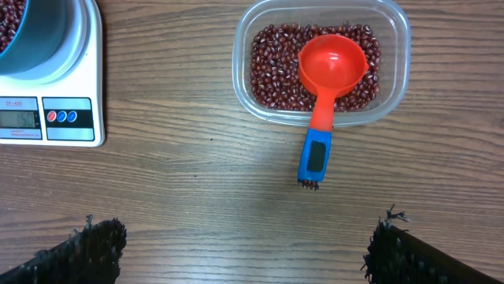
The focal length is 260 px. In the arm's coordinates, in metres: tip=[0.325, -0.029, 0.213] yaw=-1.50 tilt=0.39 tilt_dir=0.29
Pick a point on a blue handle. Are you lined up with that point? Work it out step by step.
Blue handle: pixel (313, 160)
Spot straight below the gripper: (266, 160)
Offset right in the picture ≈ 0.043 m
Offset up in the picture ≈ 0.012 m
Picture right, in the arm's axes = (cos(yaw), sin(yaw)) = (cos(-1.50), sin(-1.50)) = (0.071, -0.997)
Picture up, in the arm's axes = (-sin(yaw), cos(yaw)) = (0.997, 0.071)
Move = offset right * picture right + offset up * picture up = 0.043 * (0.071, -0.997) + 0.012 * (0.997, 0.071) = (0.015, -0.042) m
New position = tip + move = (0.325, -0.029) + (0.015, -0.042) = (0.340, -0.071) m
Distance to move = sqrt(0.015^2 + (-0.042)^2) = 0.045 m
Lined up (within 0.02 m)? 0.045 >= 0.02, so no
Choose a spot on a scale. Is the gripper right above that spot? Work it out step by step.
Scale: pixel (51, 101)
Spot straight below the gripper: (266, 160)
Offset right in the picture ≈ -0.271 m
Offset up in the picture ≈ 0.070 m
Picture right, in the arm's axes = (cos(yaw), sin(yaw)) = (cos(-1.50), sin(-1.50)) = (0.071, -0.997)
Picture up, in the arm's axes = (-sin(yaw), cos(yaw)) = (0.997, 0.071)
Move = offset right * picture right + offset up * picture up = -0.271 * (0.071, -0.997) + 0.070 * (0.997, 0.071) = (0.051, 0.275) m
New position = tip + move = (0.325, -0.029) + (0.051, 0.275) = (0.376, 0.246) m
Distance to move = sqrt(0.051^2 + 0.275^2) = 0.280 m
Lined up (within 0.02 m)? 0.280 >= 0.02, so no
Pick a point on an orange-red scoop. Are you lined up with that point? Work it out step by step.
Orange-red scoop: pixel (333, 65)
Spot straight below the gripper: (266, 160)
Offset right in the picture ≈ 0.071 m
Offset up in the picture ≈ 0.106 m
Picture right, in the arm's axes = (cos(yaw), sin(yaw)) = (cos(-1.50), sin(-1.50)) = (0.071, -0.997)
Picture up, in the arm's axes = (-sin(yaw), cos(yaw)) = (0.997, 0.071)
Move = offset right * picture right + offset up * picture up = 0.071 * (0.071, -0.997) + 0.106 * (0.997, 0.071) = (0.111, -0.063) m
New position = tip + move = (0.325, -0.029) + (0.111, -0.063) = (0.436, -0.092) m
Distance to move = sqrt(0.111^2 + (-0.063)^2) = 0.128 m
Lined up (within 0.02 m)? 0.128 >= 0.02, so no
